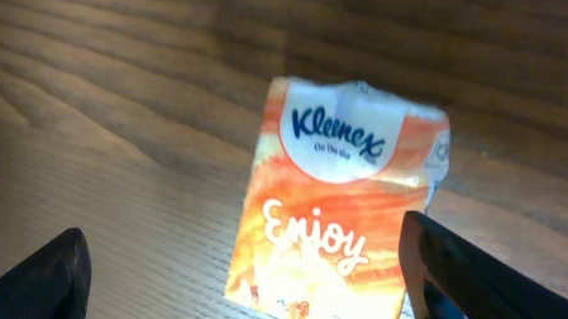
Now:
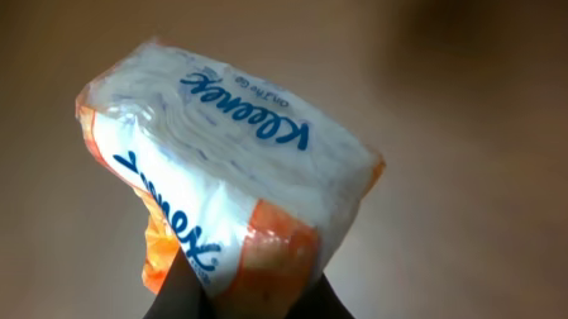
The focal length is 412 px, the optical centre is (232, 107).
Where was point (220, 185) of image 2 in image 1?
moved
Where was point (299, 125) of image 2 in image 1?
moved
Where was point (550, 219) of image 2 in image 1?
out of view
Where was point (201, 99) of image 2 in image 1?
moved
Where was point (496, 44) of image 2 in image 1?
out of view
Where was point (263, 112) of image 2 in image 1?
moved
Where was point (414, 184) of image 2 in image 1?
out of view
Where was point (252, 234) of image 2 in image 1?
moved
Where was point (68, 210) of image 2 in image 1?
out of view
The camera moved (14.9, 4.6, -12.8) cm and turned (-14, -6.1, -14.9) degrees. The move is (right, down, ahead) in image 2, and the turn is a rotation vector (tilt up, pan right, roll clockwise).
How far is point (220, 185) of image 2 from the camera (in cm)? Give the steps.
In image 1: it moved, so can't triangulate
Depth ≈ 7.0 cm
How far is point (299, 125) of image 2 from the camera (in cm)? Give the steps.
In image 1: it moved, so can't triangulate
Depth ≈ 7.8 cm
